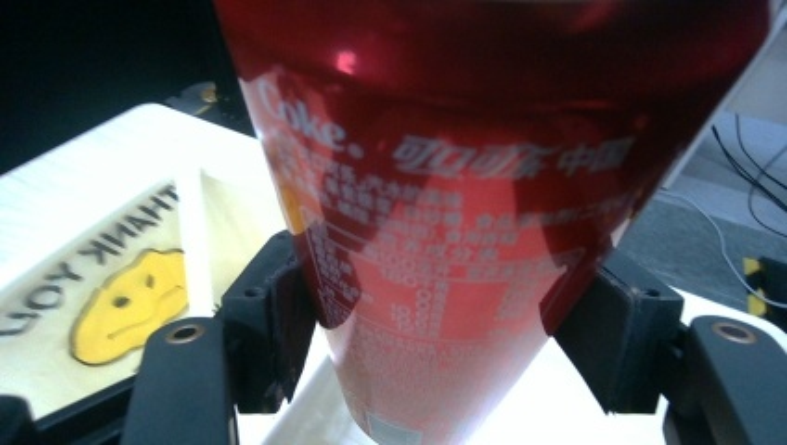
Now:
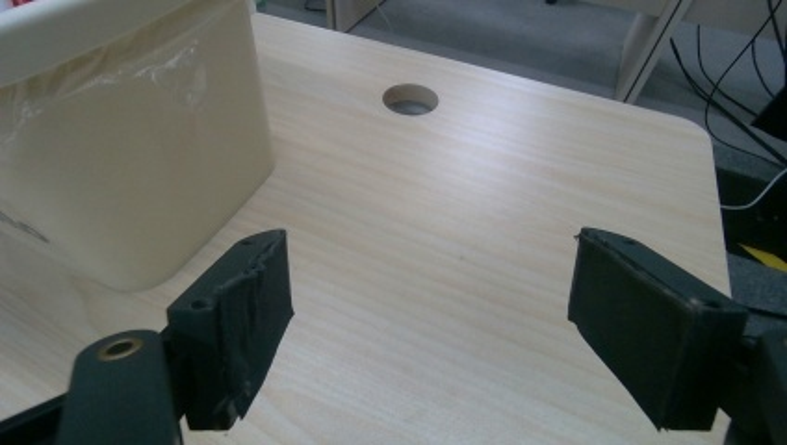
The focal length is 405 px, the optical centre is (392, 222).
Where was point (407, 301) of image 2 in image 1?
out of view
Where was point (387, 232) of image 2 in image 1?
out of view
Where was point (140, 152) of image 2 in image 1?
out of view
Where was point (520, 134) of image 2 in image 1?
hidden
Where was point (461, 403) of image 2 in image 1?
out of view
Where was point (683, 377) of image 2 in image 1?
on the gripper
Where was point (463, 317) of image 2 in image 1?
out of view
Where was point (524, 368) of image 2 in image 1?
out of view
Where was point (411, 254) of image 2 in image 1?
out of view
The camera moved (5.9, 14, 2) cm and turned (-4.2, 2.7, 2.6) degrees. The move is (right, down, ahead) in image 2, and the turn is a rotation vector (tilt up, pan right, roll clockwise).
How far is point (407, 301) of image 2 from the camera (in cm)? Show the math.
In image 1: out of view, so can't triangulate
Depth ~ 23.2 cm
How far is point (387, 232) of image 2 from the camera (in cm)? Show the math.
In image 1: out of view, so can't triangulate
Depth ~ 26.2 cm
